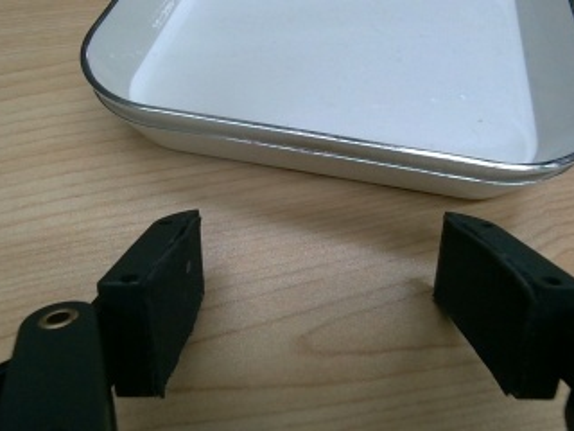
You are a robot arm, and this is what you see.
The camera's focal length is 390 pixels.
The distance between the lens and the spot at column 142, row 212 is 125 millimeters.
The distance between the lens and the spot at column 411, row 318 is 110 millimeters.
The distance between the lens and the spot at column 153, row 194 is 128 millimeters.
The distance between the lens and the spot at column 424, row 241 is 122 millimeters.
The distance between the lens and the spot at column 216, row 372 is 103 millimeters.
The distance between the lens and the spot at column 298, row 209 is 127 millimeters.
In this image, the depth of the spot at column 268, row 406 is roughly 99 millimeters.
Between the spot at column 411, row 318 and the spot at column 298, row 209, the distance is 47 millimeters.
